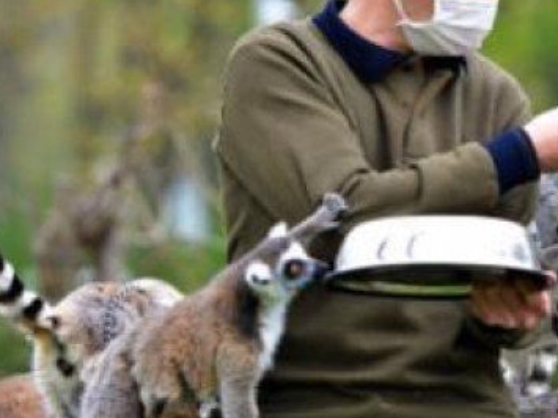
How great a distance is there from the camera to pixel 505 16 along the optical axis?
4954 cm

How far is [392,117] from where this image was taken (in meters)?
9.98

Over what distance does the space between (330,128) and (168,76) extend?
31322 mm

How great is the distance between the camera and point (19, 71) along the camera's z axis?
71515 mm

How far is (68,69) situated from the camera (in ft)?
215

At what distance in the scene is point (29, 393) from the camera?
1394cm

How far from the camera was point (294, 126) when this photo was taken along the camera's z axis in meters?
9.59

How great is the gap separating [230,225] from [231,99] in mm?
643

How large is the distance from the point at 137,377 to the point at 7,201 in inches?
997

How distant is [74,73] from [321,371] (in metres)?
49.4

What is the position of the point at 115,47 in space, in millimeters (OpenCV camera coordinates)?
(-2186, -2155, 60444)

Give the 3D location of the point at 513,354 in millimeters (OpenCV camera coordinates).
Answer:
(675, 419, 13009)

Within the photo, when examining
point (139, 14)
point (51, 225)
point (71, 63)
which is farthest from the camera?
point (71, 63)

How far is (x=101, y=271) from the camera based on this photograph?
2030 cm

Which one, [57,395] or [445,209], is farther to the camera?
[57,395]

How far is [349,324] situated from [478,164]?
22.5 inches

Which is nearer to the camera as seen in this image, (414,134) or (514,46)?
(414,134)

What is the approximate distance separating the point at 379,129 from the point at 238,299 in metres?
0.51

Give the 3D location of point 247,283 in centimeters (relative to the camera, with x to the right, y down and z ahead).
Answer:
(-7, 16, 969)

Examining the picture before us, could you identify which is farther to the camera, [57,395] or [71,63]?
[71,63]

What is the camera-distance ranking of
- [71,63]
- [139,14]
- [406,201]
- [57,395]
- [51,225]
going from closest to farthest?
[406,201], [57,395], [51,225], [139,14], [71,63]

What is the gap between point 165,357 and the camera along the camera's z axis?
33.5ft

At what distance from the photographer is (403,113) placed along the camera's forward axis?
32.9 feet
